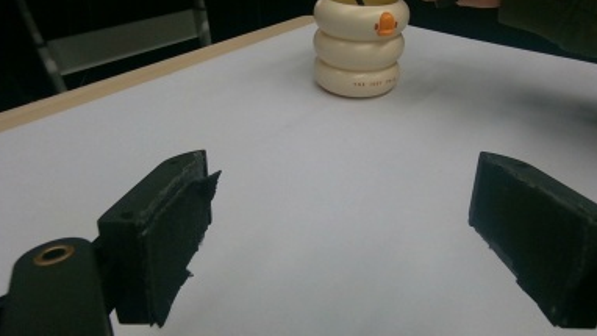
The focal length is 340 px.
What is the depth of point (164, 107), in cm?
36.7
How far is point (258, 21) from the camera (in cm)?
181.2
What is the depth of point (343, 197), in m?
0.260
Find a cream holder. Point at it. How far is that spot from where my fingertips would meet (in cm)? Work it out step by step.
Where the fingertips would meet: at (339, 171), depth ≈ 11.4 cm
Cream holder: at (358, 38), depth ≈ 34.1 cm
Forward = object depth - fingertip depth = 34.1 - 11.4 = 22.7 cm
Right of the fingertips ≈ 3.8 cm
Down from the fingertips ≈ -11.8 cm
Total distance = √(forward² + right² + down²) = √(22.7² + 3.8² + (-11.8)²) = 25.9 cm
